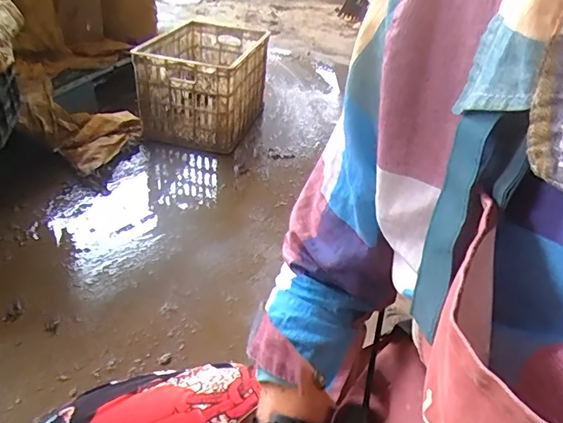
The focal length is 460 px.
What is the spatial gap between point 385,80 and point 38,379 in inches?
34.75

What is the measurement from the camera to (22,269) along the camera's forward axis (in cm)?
108.6

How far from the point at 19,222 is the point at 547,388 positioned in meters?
1.41

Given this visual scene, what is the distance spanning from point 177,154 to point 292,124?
493mm

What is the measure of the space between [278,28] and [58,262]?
82.69 inches

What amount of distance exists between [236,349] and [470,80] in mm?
837

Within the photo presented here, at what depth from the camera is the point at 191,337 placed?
3.130 ft

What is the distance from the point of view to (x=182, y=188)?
4.996 feet

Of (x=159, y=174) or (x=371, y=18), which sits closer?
(x=371, y=18)

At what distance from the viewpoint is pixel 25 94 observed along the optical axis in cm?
145.4

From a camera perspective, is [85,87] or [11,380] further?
[85,87]

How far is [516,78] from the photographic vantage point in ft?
0.53

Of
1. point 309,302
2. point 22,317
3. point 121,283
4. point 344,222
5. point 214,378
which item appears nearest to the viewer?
point 344,222

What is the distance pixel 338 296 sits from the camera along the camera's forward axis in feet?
1.17

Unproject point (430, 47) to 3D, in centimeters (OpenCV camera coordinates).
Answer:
(7.1, -7.8, 21.7)

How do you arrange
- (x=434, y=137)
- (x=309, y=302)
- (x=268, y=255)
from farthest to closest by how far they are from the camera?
(x=268, y=255) → (x=309, y=302) → (x=434, y=137)

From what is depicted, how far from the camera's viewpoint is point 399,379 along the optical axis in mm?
359

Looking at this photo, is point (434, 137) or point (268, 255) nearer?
point (434, 137)

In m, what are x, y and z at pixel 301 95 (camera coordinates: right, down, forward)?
(0.092, -0.517, 2.040)

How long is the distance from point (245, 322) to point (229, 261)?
191 mm

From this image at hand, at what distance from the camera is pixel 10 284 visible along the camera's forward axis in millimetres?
1014

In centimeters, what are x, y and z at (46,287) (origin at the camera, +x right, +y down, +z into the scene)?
(-53.2, 17.2, 103.0)

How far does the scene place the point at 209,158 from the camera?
62.98 inches
